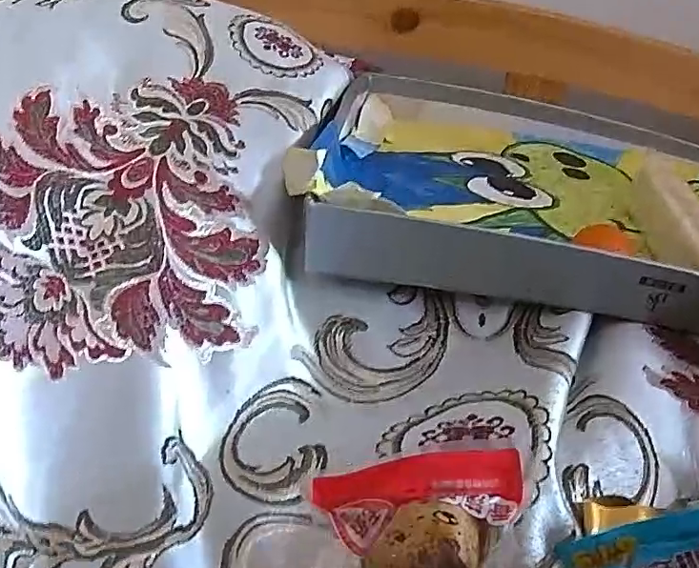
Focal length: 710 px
range to the grey tray at (x=533, y=277) (centimetres): 32
larger camera distance the pale long packet at (x=679, y=219) or the flat cartoon-printed packet at (x=518, y=181): flat cartoon-printed packet
measured distance the wooden desk at (x=487, y=24) to the pale long packet at (x=679, y=219) (centimetres): 24
distance from camera to the surface at (x=382, y=124) (centimetres): 52
camera range to the wooden desk at (x=487, y=24) (centimetres): 51
camera depth of the surface at (x=623, y=436) (centimetres): 27
